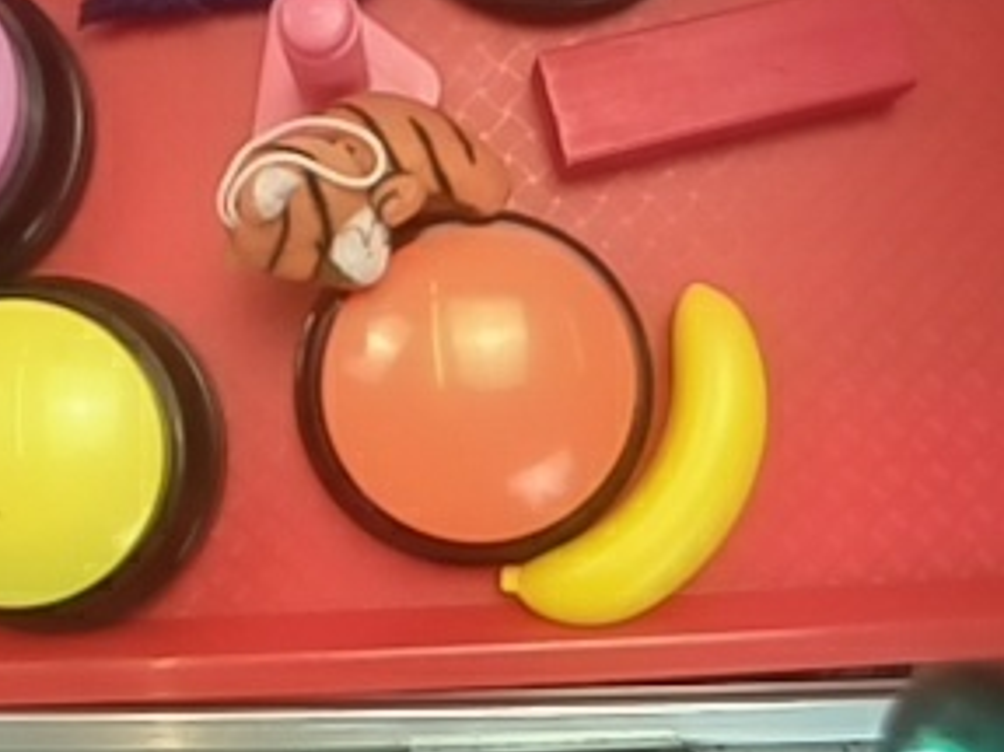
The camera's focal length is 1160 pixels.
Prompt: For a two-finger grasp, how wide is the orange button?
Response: About 3 inches across.

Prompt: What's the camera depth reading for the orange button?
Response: I'd estimate 10 inches.

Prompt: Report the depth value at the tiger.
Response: It's about 9 inches away.

